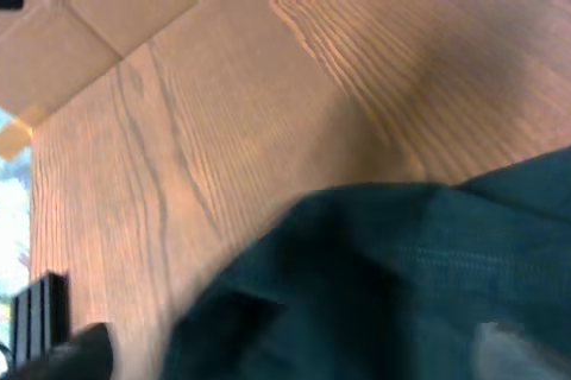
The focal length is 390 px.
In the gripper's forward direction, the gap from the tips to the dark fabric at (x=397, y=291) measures 16 centimetres.
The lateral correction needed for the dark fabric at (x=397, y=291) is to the right.
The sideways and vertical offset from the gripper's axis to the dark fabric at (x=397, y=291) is 7 centimetres to the right and 9 centimetres down.
